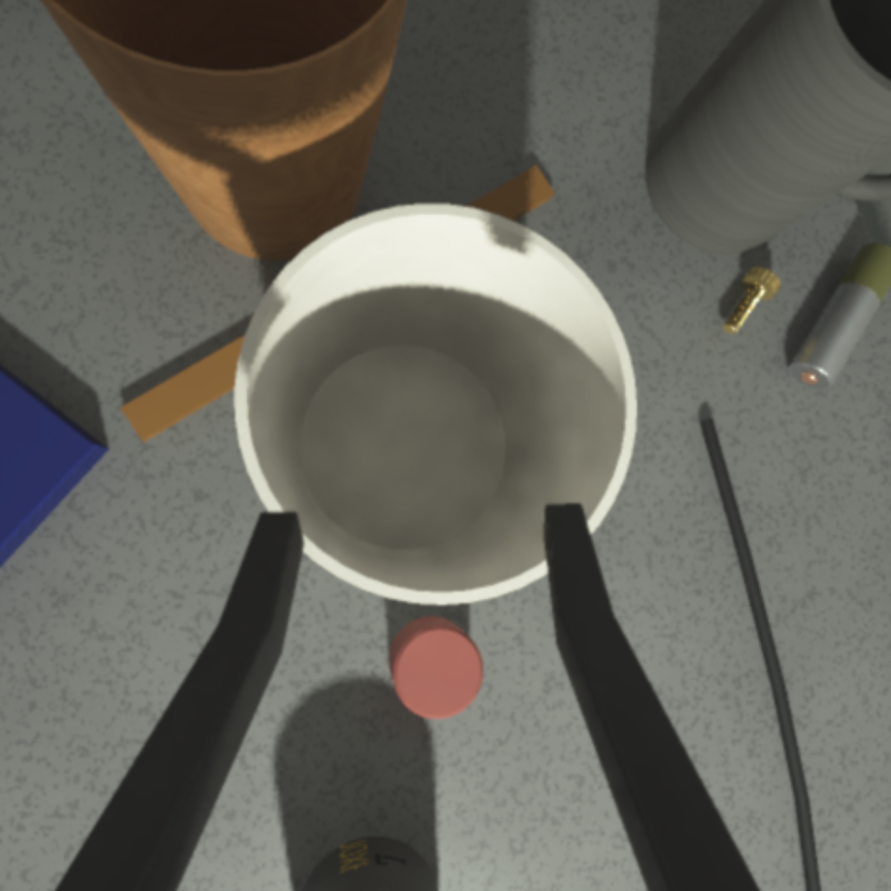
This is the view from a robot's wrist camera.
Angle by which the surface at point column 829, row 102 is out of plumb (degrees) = 0 deg
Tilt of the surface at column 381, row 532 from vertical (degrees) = 90 deg
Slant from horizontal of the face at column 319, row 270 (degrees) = 90 deg
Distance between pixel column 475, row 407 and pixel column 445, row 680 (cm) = 9.9 cm
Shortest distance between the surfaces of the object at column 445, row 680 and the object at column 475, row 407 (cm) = 2.0 cm
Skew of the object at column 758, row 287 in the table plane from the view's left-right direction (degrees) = 52 deg
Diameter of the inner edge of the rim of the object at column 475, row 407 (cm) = 8.8 cm
